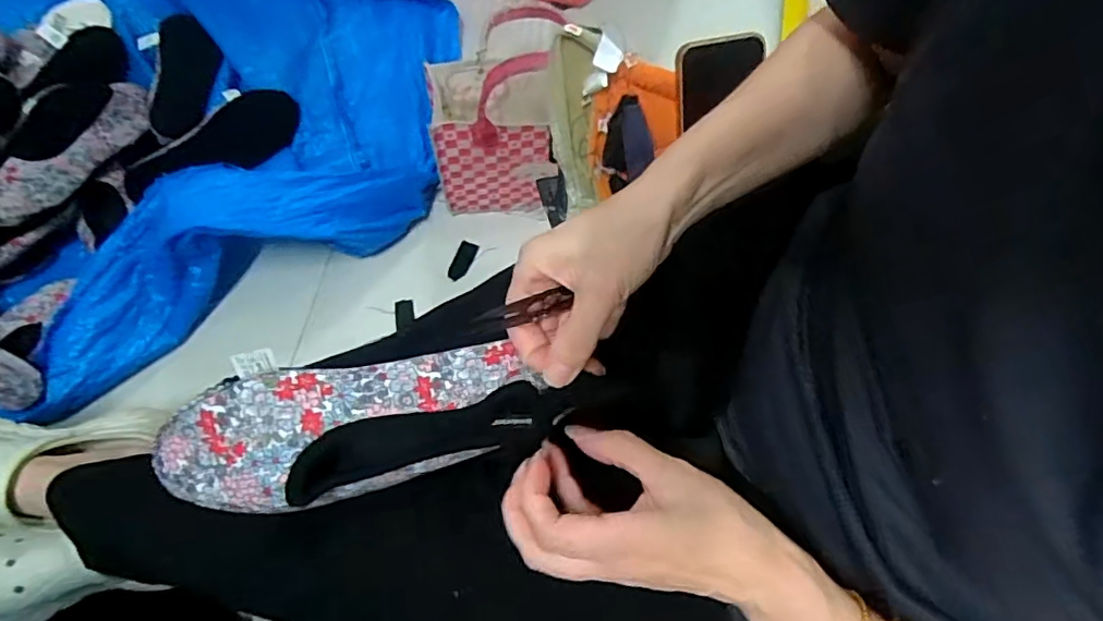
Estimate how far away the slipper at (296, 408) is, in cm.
34.0
